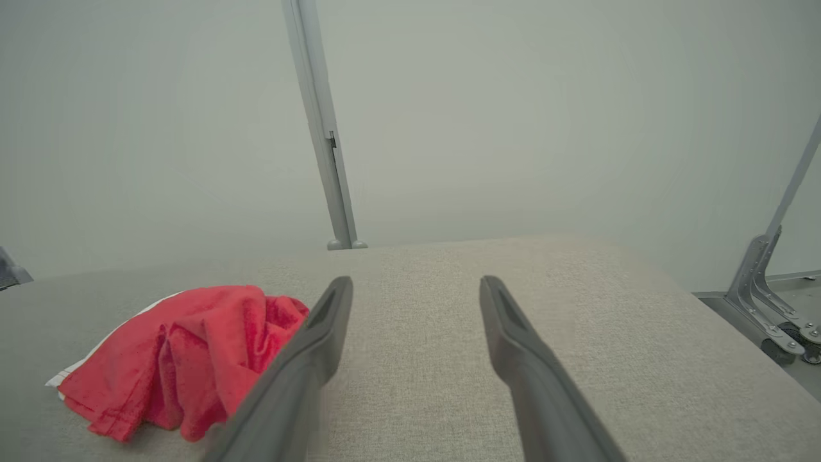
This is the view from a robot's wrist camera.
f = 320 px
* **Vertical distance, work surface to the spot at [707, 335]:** 0 millimeters
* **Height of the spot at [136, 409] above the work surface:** 22 millimeters
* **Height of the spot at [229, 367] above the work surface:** 87 millimeters
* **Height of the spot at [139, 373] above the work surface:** 37 millimeters
